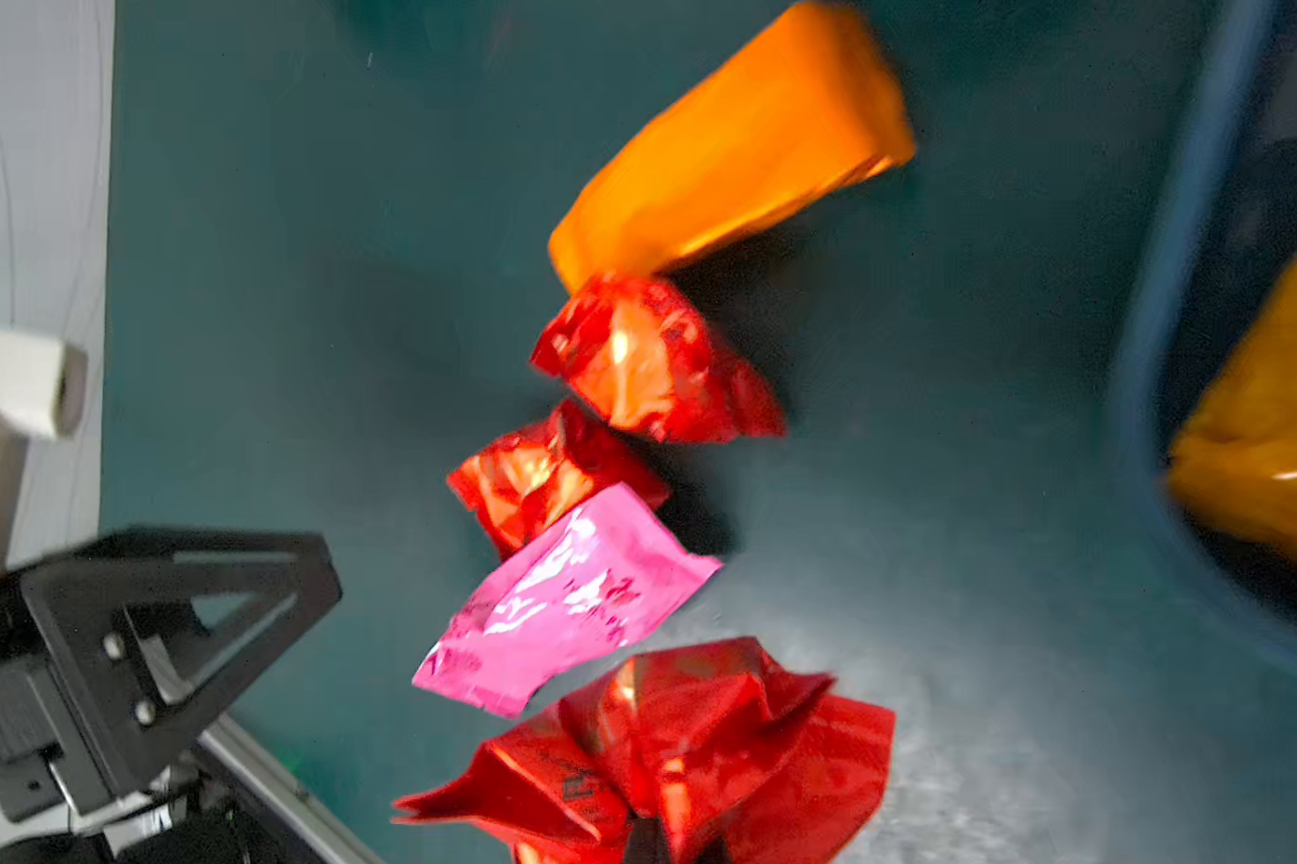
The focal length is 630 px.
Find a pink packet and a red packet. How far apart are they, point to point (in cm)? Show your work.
Pink packet: pixel (591, 586), depth ~ 23.3 cm
Red packet: pixel (628, 343), depth ~ 21.1 cm
Difference across the image ~ 8.0 cm
Depth difference = 23.3 - 21.1 = 2.2 cm
Straight-line distance = sqrt(difference across the image**2 + depth difference**2) = sqrt(8.0**2 + 2.2**2) = 8.3 cm
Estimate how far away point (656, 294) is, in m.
0.202
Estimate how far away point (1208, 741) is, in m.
0.175
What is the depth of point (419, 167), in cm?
32.5
